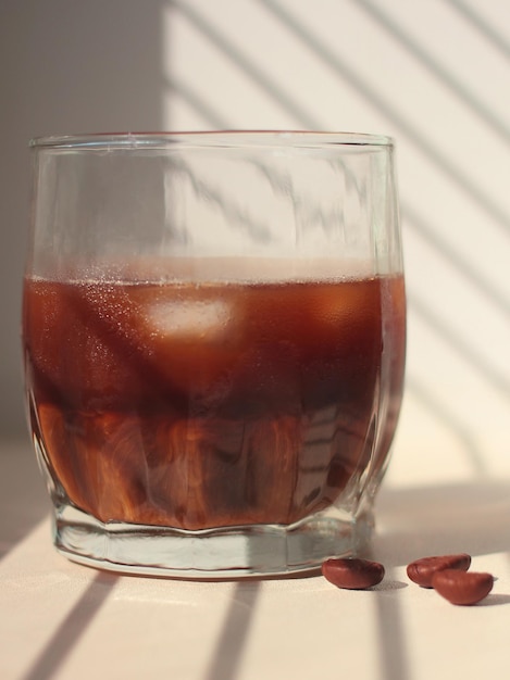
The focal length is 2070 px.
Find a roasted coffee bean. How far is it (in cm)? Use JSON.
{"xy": [435, 566], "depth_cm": 41.2}
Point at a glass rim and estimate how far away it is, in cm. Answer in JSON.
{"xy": [211, 140], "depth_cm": 40.8}
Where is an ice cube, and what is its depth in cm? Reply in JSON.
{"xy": [189, 318], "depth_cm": 40.7}
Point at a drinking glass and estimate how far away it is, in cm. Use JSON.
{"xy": [212, 347], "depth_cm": 40.7}
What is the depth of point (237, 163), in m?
0.410
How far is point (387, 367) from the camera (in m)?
0.432
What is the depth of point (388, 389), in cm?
43.5
